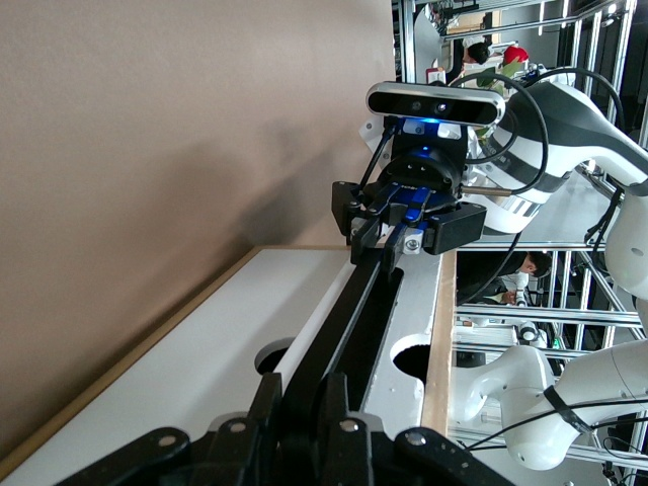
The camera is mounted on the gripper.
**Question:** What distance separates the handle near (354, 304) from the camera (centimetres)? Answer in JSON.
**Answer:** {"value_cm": 21.8}

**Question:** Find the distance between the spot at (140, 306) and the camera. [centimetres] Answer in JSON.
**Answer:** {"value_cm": 28.5}

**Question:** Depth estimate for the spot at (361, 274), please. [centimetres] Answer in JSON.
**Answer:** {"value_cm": 25.0}

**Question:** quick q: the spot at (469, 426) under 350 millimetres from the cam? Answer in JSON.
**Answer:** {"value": false}

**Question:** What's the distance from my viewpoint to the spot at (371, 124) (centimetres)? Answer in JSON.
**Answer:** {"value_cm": 38.0}

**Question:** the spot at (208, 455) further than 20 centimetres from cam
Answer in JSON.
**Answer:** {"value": false}

